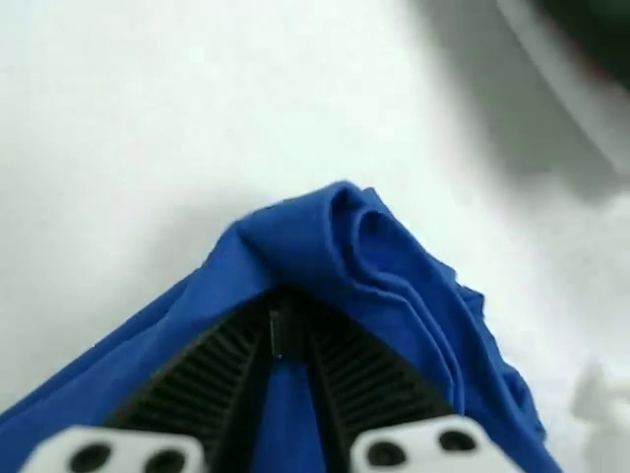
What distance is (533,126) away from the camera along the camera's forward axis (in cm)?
15.4

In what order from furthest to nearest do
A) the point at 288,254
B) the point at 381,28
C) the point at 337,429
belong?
the point at 381,28
the point at 288,254
the point at 337,429

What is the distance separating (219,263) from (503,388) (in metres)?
0.092

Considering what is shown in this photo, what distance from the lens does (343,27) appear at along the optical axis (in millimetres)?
154

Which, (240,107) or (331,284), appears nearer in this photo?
(331,284)

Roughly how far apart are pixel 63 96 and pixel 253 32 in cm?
7.1

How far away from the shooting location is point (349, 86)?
0.155 m

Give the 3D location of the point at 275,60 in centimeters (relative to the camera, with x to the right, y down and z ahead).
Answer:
(-1.4, -6.1, 15.5)

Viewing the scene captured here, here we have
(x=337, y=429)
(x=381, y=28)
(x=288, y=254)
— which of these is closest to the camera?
(x=337, y=429)

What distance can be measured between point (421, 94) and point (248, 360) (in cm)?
10.8

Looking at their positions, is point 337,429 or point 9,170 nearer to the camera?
point 337,429

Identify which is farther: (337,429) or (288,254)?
(288,254)

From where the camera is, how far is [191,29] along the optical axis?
15.6cm

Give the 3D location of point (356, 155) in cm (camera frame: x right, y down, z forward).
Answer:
(1.5, -2.8, 15.5)

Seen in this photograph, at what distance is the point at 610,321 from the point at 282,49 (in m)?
0.148

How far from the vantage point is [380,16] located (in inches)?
6.07

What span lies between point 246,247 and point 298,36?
0.079m

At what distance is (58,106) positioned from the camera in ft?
0.516

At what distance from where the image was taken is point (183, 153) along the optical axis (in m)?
0.157

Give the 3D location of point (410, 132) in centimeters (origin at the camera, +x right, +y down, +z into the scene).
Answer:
(3.3, -3.6, 15.5)

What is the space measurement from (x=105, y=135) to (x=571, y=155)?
0.532ft

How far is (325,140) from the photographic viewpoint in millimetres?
155

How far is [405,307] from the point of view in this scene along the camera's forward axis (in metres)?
0.125
